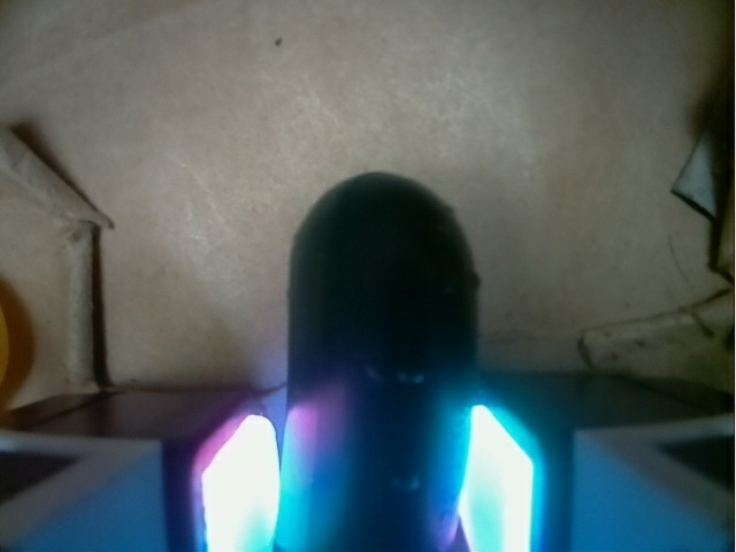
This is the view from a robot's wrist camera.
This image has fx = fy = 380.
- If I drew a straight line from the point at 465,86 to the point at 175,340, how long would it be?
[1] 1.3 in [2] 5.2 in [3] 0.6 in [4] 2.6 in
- 4
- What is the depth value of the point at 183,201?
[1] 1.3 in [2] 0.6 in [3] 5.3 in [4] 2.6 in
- 4
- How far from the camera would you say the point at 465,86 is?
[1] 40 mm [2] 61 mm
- 2
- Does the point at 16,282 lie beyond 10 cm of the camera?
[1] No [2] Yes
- 1
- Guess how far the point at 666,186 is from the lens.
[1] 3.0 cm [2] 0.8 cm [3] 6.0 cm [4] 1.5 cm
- 3
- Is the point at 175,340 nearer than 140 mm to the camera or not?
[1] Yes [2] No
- 1
